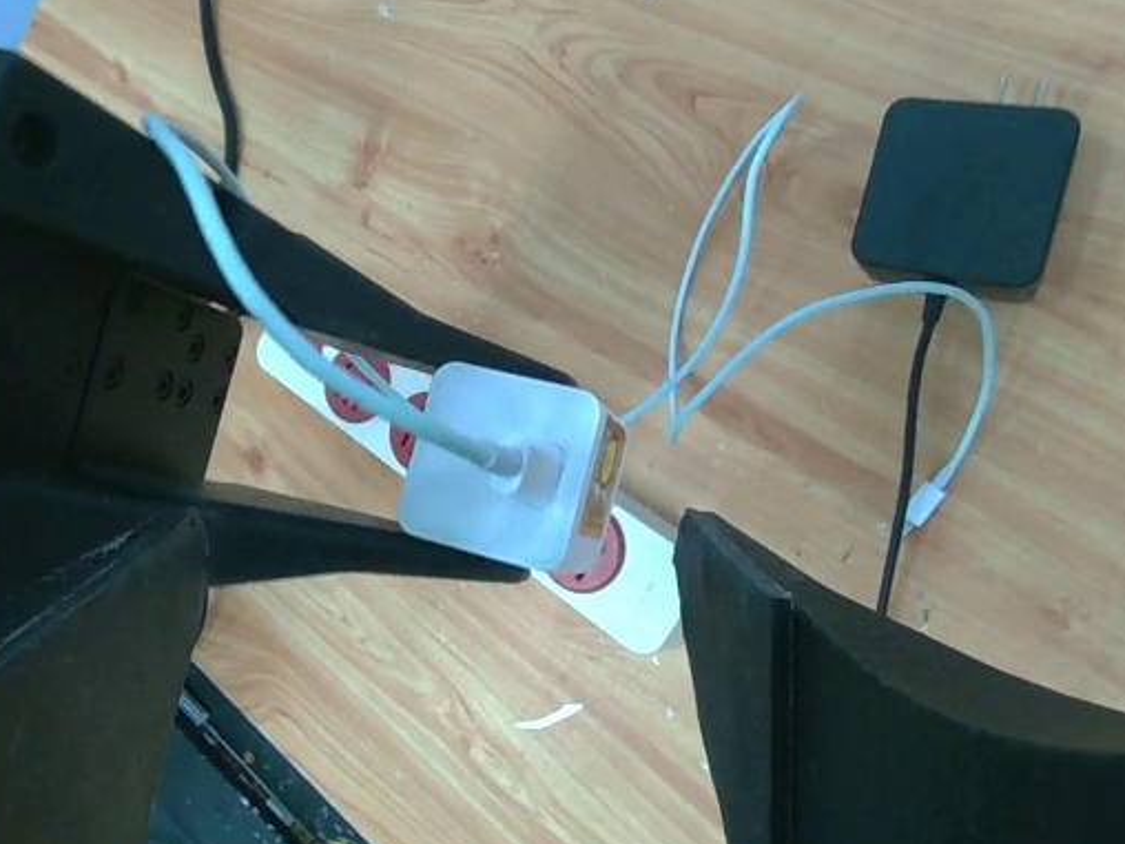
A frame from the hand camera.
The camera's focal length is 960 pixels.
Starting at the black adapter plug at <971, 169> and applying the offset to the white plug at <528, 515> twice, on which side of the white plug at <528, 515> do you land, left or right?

Left

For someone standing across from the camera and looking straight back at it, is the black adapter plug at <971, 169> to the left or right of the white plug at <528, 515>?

Left

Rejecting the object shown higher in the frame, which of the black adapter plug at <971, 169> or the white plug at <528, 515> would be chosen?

The white plug

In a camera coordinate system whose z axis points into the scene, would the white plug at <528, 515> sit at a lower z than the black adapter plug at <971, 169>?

Yes

